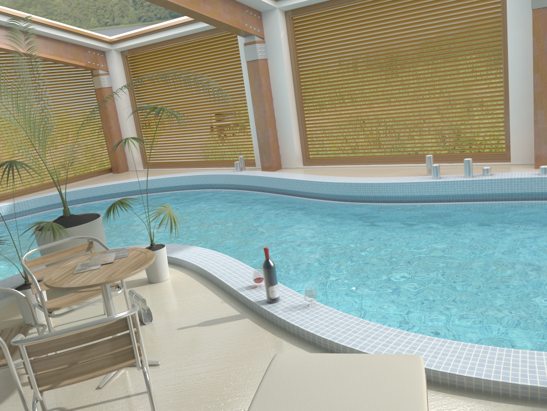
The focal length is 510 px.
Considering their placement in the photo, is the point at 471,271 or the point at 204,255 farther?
the point at 204,255

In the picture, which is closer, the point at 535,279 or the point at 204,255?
the point at 535,279

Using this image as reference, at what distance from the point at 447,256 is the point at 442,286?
0.77 metres

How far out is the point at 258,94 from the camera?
9.96 meters

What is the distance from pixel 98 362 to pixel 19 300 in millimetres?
2130

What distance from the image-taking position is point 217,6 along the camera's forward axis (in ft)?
28.9

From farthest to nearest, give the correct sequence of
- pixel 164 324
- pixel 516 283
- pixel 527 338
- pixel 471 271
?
pixel 471 271
pixel 516 283
pixel 164 324
pixel 527 338

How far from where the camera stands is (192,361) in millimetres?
3378

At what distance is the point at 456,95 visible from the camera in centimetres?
853

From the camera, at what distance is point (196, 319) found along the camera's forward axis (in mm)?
4004

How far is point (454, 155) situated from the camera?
8605mm

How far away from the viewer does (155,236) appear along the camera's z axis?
7.59 meters

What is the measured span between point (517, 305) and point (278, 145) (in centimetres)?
687

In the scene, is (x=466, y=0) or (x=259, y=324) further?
(x=466, y=0)

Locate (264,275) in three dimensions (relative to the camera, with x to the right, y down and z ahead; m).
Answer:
(-0.07, 0.53, 3.88)

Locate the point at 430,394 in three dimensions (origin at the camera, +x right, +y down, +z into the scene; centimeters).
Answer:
(83, 100, 272)

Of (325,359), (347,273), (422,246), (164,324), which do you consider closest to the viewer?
(325,359)

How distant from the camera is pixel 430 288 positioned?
4591 mm

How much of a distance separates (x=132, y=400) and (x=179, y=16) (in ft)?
54.2

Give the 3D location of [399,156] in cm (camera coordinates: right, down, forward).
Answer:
(227, -87, 921)

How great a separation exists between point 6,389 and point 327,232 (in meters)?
4.21

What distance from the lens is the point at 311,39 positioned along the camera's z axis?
32.3ft

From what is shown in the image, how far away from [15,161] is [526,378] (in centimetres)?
385
